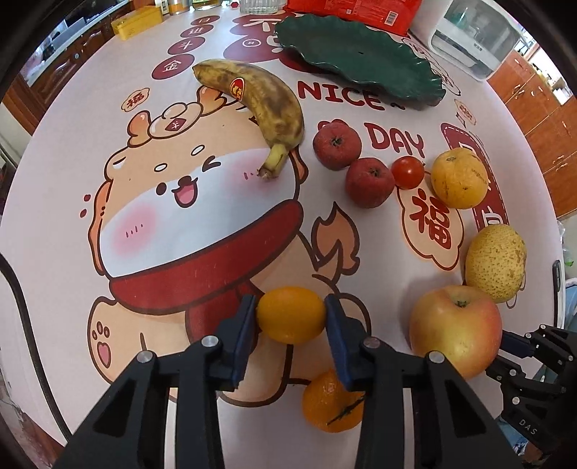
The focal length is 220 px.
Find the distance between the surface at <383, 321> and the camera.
13.5 cm
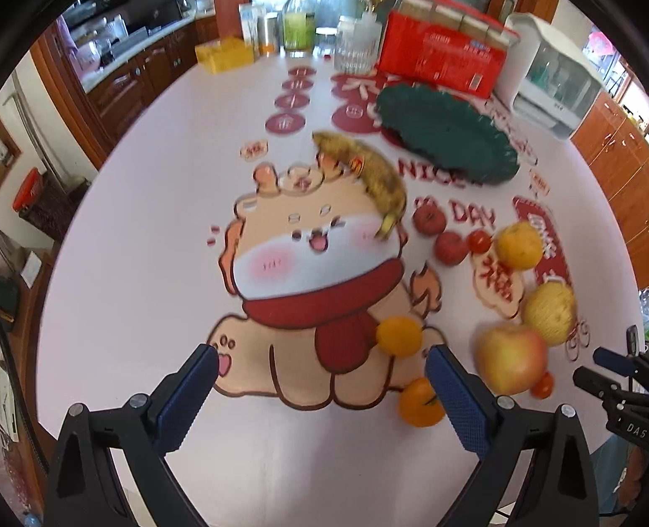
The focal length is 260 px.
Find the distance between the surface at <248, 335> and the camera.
19.9 cm
